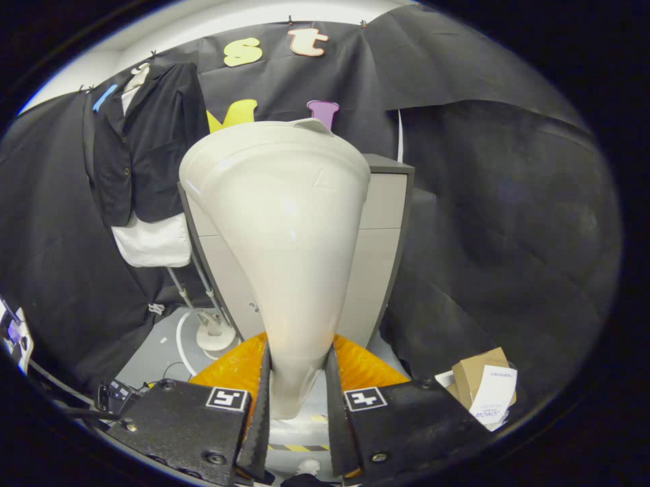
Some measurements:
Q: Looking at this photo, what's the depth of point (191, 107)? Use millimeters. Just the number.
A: 391
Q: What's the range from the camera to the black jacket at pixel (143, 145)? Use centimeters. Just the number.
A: 36.3
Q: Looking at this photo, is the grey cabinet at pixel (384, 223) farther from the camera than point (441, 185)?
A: No
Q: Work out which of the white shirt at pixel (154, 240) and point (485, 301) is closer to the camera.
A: white shirt at pixel (154, 240)
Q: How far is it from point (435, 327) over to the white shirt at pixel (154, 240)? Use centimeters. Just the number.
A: 109.0
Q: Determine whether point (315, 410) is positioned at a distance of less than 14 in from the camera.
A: No
